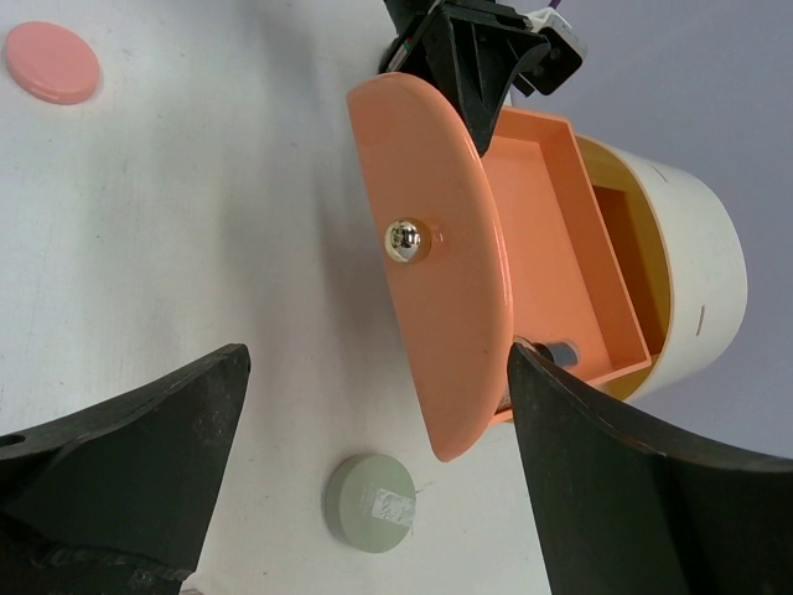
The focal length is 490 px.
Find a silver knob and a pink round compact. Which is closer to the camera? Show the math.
Silver knob: pixel (405, 236), depth ≈ 23.7 cm
Pink round compact: pixel (51, 62), depth ≈ 34.2 cm
Depths: 23.7 < 34.2
Answer: silver knob
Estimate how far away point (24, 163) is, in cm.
33.0
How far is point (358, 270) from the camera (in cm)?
47.7
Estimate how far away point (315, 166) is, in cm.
47.6
